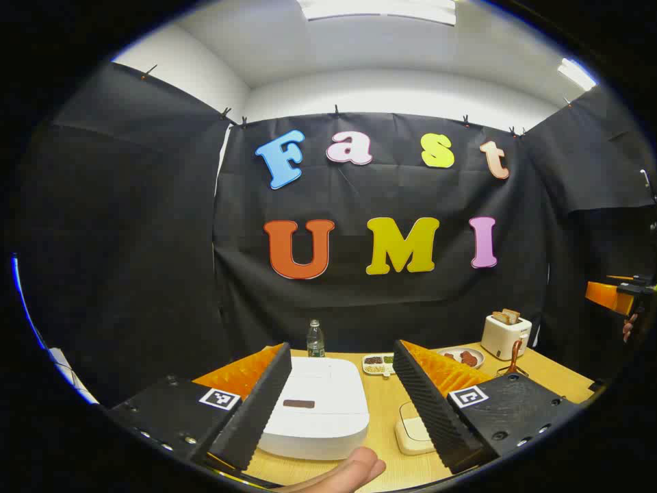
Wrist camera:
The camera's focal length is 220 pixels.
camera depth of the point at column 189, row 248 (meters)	0.79
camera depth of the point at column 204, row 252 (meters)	0.86
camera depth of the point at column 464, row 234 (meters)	0.87
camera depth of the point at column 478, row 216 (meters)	0.86
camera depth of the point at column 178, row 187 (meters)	0.72
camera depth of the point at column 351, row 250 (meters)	0.92
